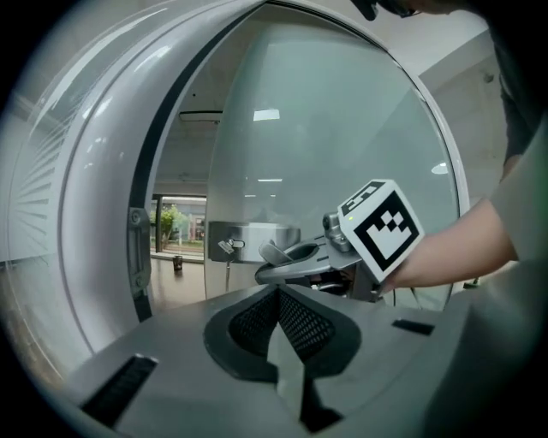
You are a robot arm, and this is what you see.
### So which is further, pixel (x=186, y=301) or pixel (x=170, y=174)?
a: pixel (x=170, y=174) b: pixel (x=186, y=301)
a

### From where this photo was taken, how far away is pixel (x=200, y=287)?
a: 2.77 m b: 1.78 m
b

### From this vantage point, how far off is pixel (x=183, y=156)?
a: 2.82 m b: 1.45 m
a

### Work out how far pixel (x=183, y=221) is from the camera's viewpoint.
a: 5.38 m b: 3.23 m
b

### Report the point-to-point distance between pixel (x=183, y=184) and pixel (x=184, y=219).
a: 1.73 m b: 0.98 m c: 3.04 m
b

